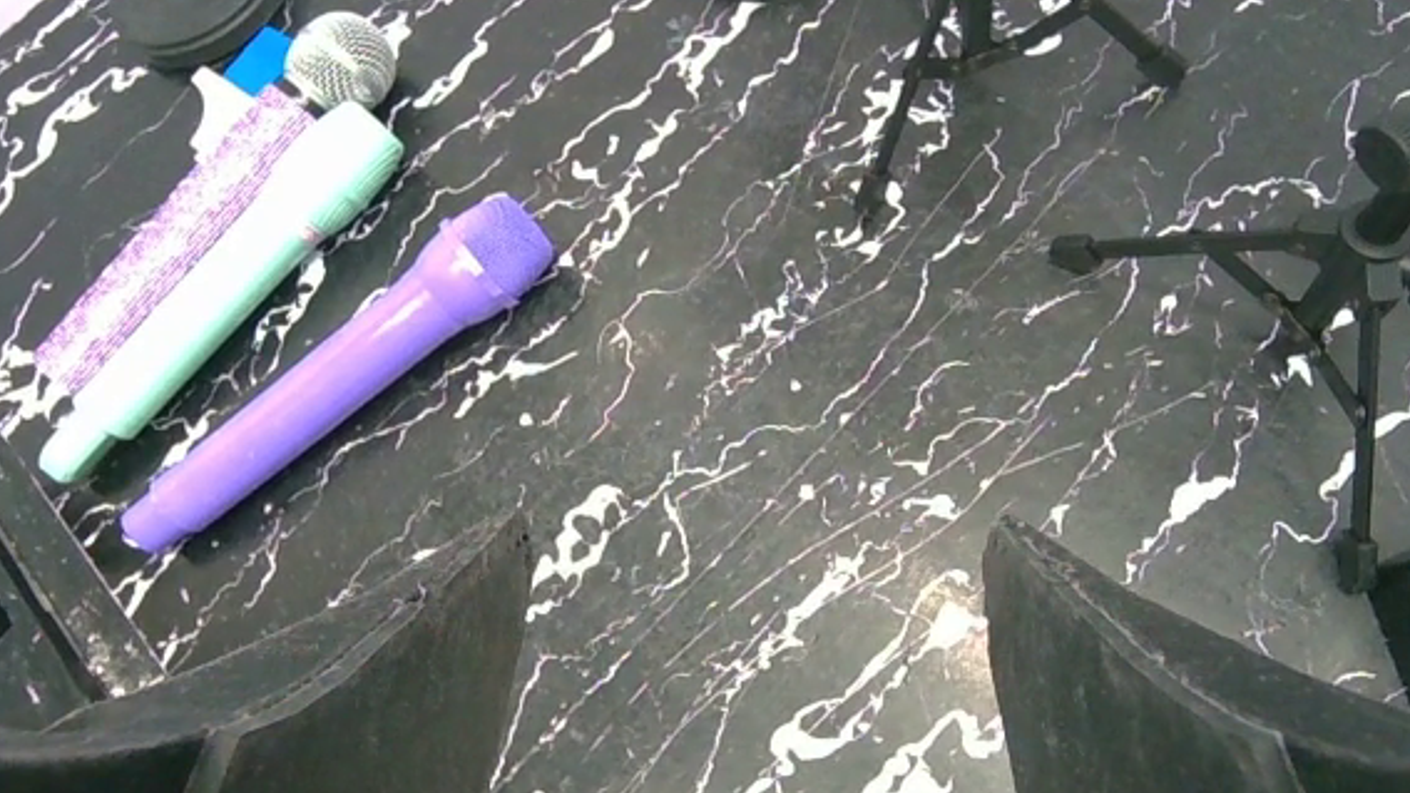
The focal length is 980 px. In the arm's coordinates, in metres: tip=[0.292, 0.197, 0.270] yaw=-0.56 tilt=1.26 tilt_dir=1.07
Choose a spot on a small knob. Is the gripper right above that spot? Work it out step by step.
Small knob: at (1398, 152)
Going straight down, the gripper lands at: (879, 706)
Error right in the image ~ 0.154 m
Error up in the image ~ 0.121 m
Image right, in the arm's axes = (cos(yaw), sin(yaw)) = (cos(-0.56), sin(-0.56)) = (0.847, -0.531)
Image up, in the arm's axes = (-sin(yaw), cos(yaw)) = (0.531, 0.847)
Move = error right * image right + error up * image up = 0.154 * (0.847, -0.531) + 0.121 * (0.531, 0.847) = (0.195, 0.021) m
Goal = tip + move = (0.292, 0.197) + (0.195, 0.021) = (0.487, 0.218) m
Length of the move = sqrt(0.195**2 + 0.021**2) = 0.196 m
Lined up (within 0.02 m)? 0.196 >= 0.02, so no
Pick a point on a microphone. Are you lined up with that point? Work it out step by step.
Microphone: at (488, 257)
Going straight down, the gripper lands at: (879, 706)
Error right in the image ~ -0.162 m
Error up in the image ~ 0.191 m
Image right, in the arm's axes = (cos(yaw), sin(yaw)) = (cos(-0.56), sin(-0.56)) = (0.847, -0.531)
Image up, in the arm's axes = (-sin(yaw), cos(yaw)) = (0.531, 0.847)
Move = error right * image right + error up * image up = -0.162 * (0.847, -0.531) + 0.191 * (0.531, 0.847) = (-0.036, 0.248) m
Goal = tip + move = (0.292, 0.197) + (-0.036, 0.248) = (0.256, 0.445) m
Length of the move = sqrt((-0.036)**2 + 0.248**2) = 0.251 m
Lined up (within 0.02 m)? 0.251 >= 0.02, so no
